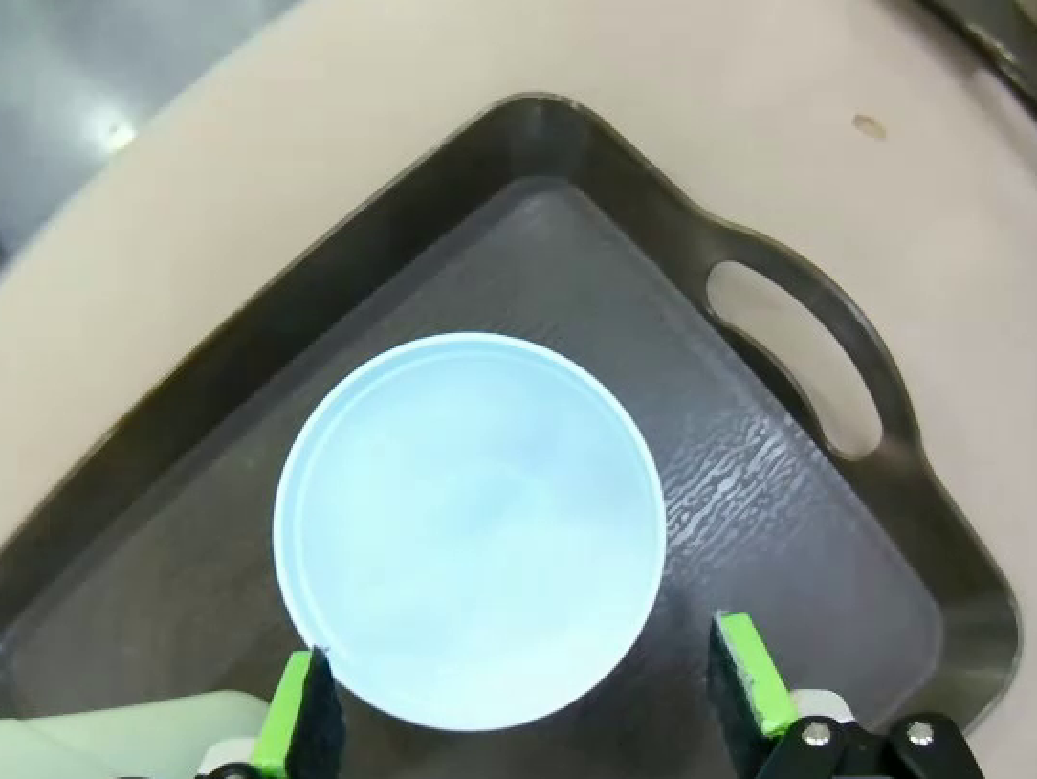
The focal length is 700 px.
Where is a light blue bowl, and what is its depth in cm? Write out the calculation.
Position in the image: (469, 508)
Opposite edges: (343, 383), (598, 681)
Apparent size = √((598 − 343)² + (681 − 383)²) = 392 px
Actual size ≈ 11.4 cm
Distance = focal length × actual size ÷ apparent size = 700 × 11.4 ÷ 392 = 20.4 cm
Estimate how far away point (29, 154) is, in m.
1.593
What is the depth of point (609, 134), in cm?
24.3
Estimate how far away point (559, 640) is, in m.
0.187
